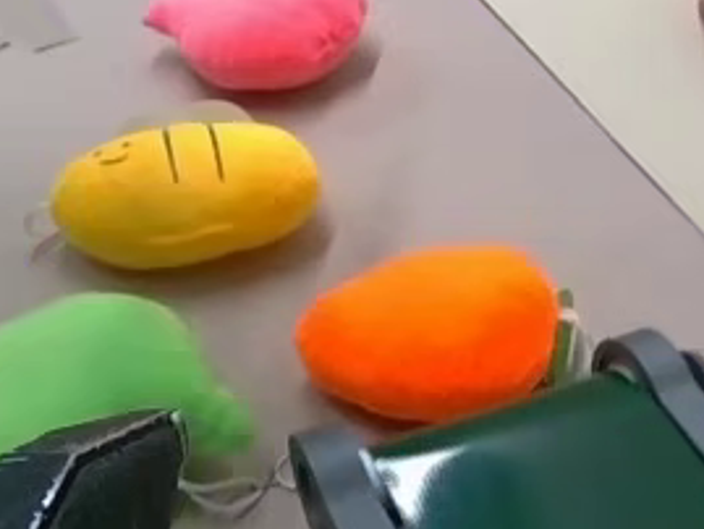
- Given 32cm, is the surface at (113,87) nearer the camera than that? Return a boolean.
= False
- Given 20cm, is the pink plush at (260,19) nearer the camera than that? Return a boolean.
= False
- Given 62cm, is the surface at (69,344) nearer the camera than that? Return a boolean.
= True
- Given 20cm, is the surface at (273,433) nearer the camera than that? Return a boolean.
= False
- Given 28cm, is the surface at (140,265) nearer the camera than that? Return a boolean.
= False
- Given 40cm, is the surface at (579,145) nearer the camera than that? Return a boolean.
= False
